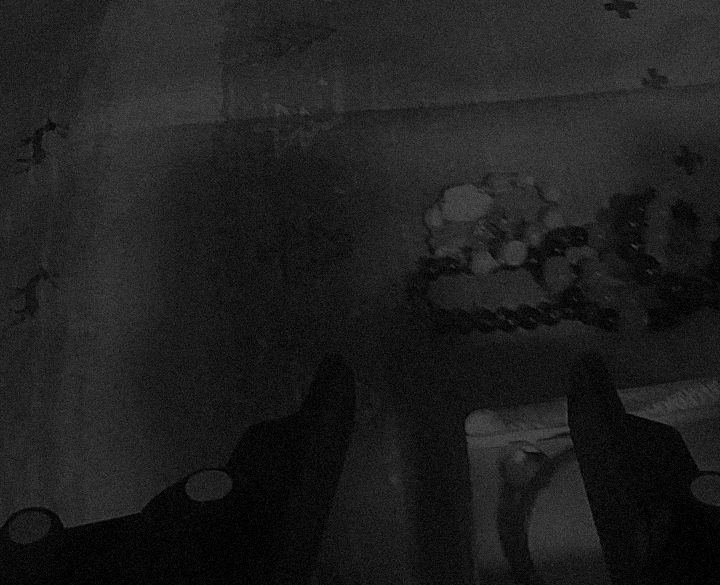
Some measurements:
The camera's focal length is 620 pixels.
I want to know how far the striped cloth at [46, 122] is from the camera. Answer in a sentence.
It's 30.0 centimetres away.
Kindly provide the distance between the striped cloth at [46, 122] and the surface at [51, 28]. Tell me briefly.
Around 8.1 centimetres.
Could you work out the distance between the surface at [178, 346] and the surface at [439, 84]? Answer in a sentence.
That's roughly 17.8 centimetres.
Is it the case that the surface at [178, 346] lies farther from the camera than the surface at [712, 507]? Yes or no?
Yes.
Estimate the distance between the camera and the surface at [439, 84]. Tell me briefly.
Roughly 29.8 centimetres from the viewpoint.
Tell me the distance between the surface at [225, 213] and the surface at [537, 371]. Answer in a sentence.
That's roughly 15.1 centimetres.
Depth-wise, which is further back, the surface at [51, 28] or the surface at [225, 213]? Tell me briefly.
The surface at [51, 28], by depth.
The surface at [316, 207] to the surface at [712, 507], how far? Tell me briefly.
Looks like 22.4 centimetres.
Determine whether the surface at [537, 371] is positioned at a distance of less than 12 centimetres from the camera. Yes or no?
No.
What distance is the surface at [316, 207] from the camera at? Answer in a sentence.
The camera is 27.3 centimetres from the surface at [316, 207].
